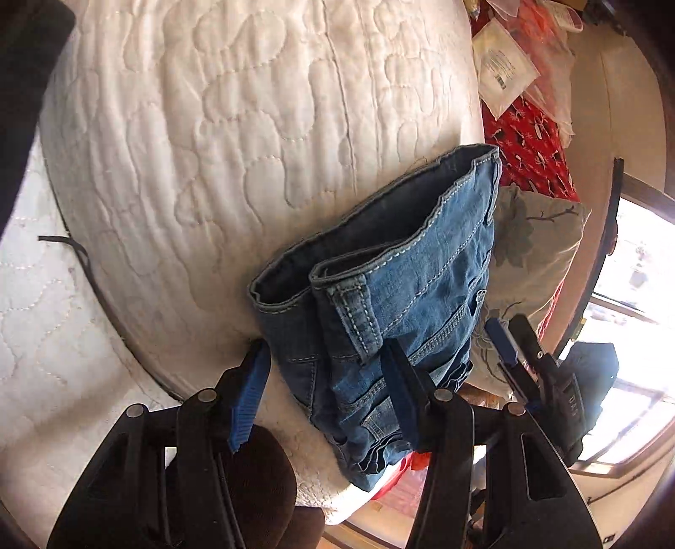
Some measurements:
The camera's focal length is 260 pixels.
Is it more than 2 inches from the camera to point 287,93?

yes

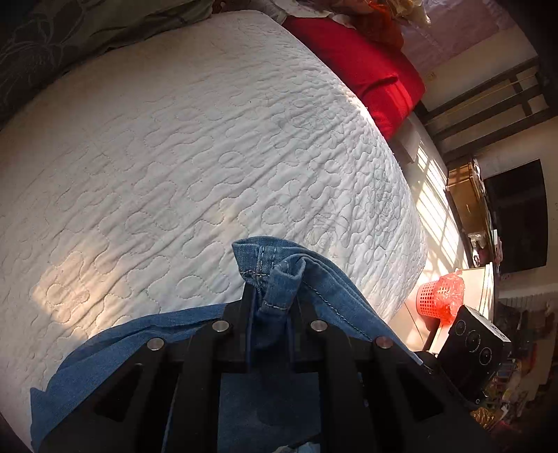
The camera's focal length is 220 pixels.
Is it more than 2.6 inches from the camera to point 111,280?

yes

